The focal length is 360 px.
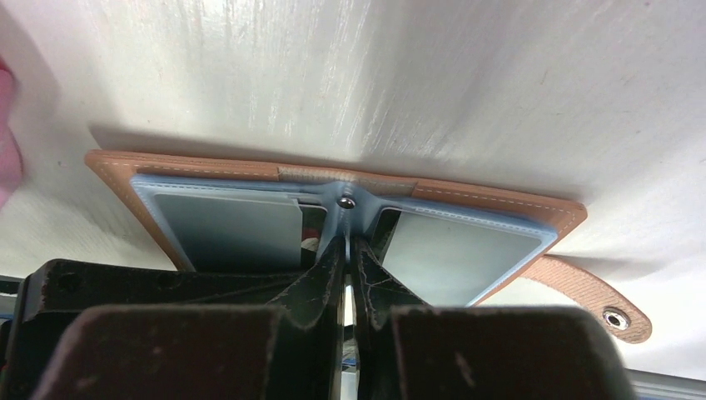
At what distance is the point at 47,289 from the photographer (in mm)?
126

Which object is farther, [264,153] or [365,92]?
[264,153]

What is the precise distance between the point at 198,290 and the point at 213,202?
0.166ft

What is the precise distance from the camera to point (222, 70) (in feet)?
0.279

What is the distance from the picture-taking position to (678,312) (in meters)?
0.188

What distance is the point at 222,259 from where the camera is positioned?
0.527 feet

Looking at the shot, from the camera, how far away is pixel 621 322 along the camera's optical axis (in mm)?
155

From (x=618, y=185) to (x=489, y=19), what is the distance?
0.237ft

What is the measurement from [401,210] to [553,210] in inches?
1.96

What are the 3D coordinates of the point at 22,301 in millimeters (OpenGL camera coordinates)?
(-118, -36, -128)

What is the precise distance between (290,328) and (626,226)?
0.440 feet

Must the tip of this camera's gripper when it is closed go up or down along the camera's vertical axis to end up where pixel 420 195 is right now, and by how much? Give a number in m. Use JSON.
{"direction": "up", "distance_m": 0.019}

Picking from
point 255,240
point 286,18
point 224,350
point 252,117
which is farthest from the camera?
point 255,240

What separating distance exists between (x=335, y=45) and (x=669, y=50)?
6.8cm

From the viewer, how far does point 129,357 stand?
3.1 cm

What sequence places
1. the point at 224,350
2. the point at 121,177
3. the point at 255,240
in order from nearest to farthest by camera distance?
1. the point at 224,350
2. the point at 121,177
3. the point at 255,240

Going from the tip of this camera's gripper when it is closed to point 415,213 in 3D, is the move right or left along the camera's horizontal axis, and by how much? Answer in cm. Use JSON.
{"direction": "right", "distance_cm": 2.3}

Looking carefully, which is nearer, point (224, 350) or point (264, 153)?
point (224, 350)

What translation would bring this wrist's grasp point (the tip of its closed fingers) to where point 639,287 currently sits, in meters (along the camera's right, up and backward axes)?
(0.136, -0.023, -0.016)

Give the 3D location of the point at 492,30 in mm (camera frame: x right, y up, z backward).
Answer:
(28, 34, -72)

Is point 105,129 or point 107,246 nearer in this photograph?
point 105,129

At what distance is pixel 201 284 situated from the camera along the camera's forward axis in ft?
0.504

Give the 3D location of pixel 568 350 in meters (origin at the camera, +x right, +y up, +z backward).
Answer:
(0.019, -0.013, -0.031)

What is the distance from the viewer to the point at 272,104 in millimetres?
93

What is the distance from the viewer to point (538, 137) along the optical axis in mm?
94

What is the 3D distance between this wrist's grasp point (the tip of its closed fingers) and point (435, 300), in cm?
6.6

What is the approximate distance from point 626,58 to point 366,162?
65 mm
